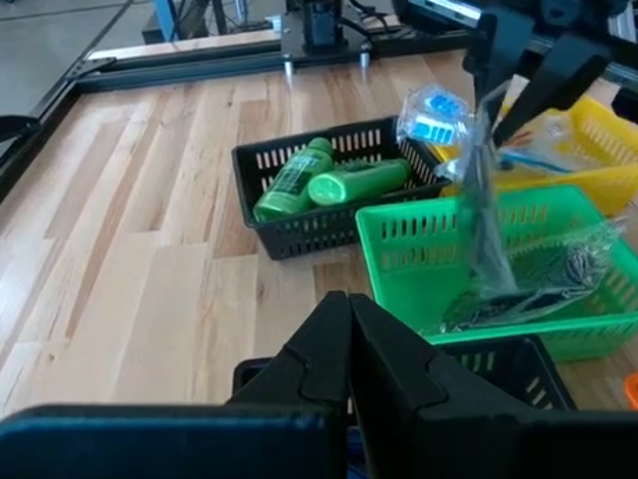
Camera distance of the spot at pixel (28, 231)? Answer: 41.9 cm
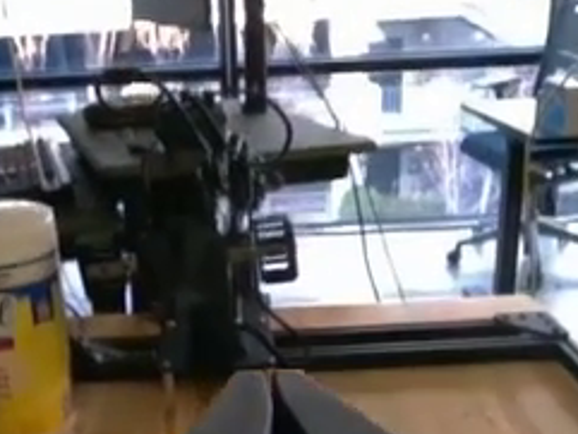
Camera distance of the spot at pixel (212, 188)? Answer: 64.7 cm
